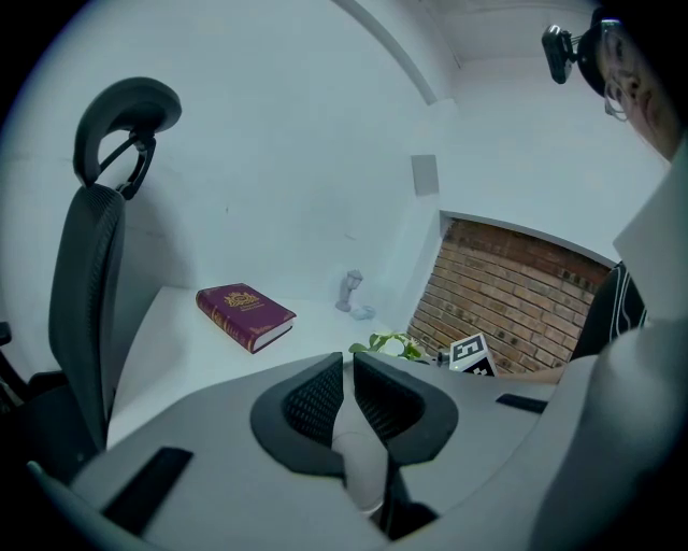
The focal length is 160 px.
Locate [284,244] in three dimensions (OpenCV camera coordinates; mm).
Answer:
(-200, -101, 517)

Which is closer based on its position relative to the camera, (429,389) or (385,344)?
(429,389)

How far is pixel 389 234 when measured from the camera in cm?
81.7

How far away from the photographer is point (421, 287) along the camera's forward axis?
0.939 metres

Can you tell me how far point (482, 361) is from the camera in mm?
170

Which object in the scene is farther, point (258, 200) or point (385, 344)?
point (258, 200)

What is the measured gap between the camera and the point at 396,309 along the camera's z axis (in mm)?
863

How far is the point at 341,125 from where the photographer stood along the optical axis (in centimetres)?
46.4

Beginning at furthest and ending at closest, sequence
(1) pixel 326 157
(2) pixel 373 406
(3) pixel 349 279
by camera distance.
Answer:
1. (3) pixel 349 279
2. (1) pixel 326 157
3. (2) pixel 373 406

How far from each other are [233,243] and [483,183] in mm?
1130

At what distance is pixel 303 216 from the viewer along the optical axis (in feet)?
1.717

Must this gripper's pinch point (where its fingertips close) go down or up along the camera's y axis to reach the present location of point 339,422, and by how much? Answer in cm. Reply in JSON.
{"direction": "down", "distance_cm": 17.3}

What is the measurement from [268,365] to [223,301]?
0.191 m

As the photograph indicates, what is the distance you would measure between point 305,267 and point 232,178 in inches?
14.77

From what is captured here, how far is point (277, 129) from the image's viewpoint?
1.190 feet

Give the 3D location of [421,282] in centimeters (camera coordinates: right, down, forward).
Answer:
(46.4, 4.5, 91.6)

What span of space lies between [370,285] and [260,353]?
65.0 centimetres

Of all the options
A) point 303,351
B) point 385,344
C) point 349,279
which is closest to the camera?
point 385,344

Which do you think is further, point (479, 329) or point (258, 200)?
point (479, 329)

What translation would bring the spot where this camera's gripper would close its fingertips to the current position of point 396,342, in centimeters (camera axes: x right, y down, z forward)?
(7.3, 5.3, 12.8)

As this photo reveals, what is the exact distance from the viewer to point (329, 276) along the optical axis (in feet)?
2.222

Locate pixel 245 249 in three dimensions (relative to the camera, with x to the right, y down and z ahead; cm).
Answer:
(-30.0, -7.9, 44.5)

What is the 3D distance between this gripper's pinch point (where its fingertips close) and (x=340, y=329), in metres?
0.435

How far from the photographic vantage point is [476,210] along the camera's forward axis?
2.137ft

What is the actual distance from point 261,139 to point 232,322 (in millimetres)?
489

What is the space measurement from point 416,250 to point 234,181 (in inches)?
32.83

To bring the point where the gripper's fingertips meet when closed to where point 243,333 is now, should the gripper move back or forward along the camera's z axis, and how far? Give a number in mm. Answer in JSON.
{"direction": "forward", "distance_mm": 175}
